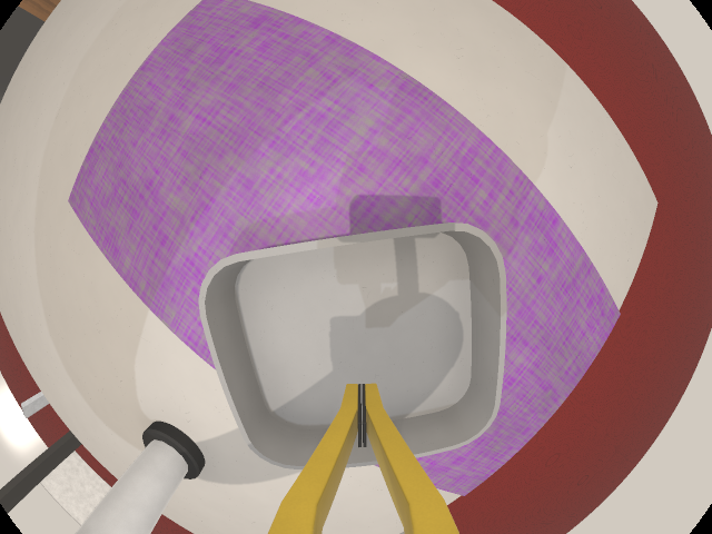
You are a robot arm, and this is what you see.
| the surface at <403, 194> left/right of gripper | Right. |
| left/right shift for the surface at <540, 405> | Right 8 inches. |
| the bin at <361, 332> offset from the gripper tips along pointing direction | 3 inches. |
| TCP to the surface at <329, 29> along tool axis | 3 inches. |
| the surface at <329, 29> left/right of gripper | Left. |
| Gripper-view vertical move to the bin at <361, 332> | Up. |
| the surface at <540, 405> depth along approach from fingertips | 3 inches. |
